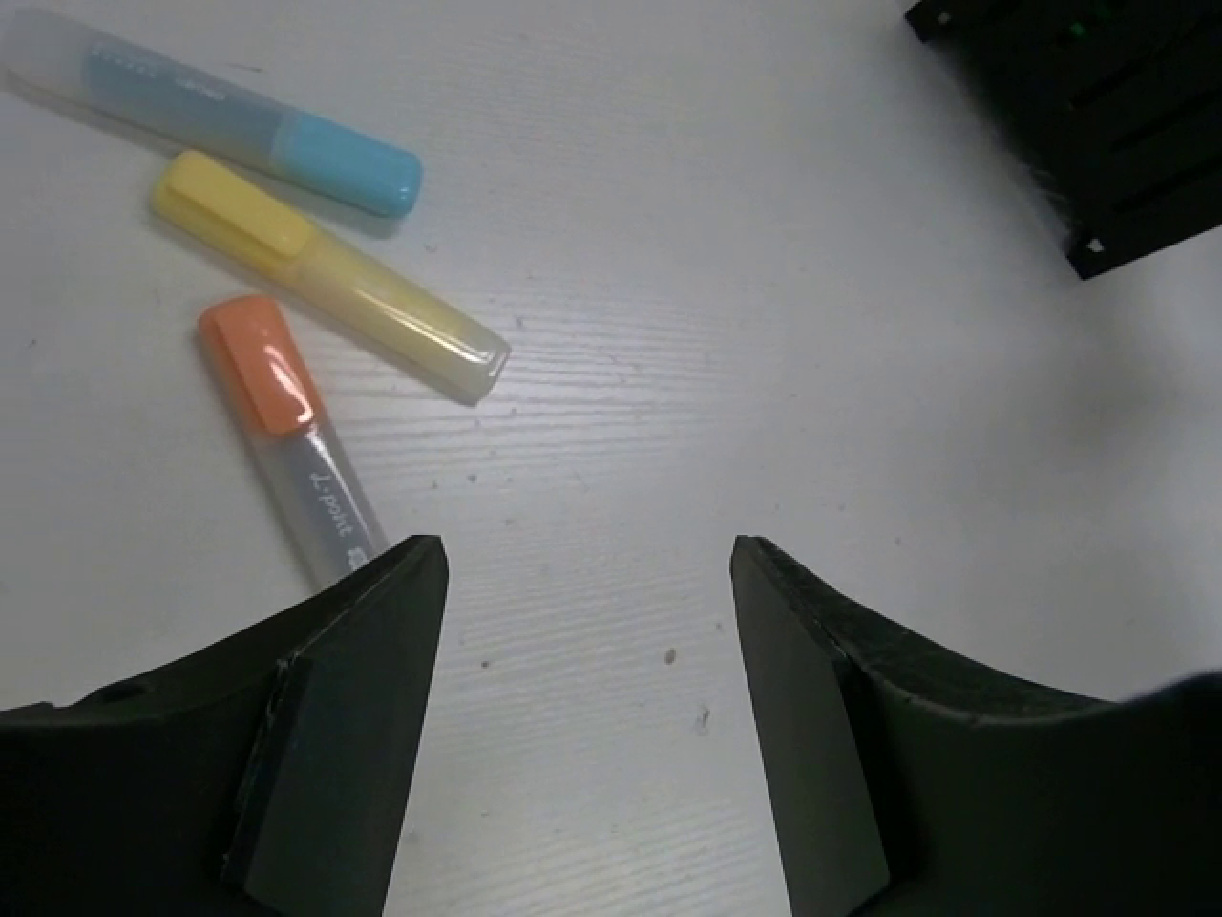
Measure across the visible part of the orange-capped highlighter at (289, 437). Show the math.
Real size ~ 2.3 cm
Edge pixels: (254, 454), (327, 420)
Size in the image = sqrt((327 - 254)**2 + (454 - 420)**2) = 81 px
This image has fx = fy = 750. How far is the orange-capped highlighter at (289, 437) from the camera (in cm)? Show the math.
Depth = focal length * real size / size in the image = 750 * 2.3 / 81 = 21.3 cm
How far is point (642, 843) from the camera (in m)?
0.259
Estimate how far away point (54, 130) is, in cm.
22.2
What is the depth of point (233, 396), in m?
0.222
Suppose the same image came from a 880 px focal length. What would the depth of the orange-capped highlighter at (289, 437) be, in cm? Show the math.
Depth = focal length * real size / size in the image = 880 * 2.3 / 81 = 25.0 cm
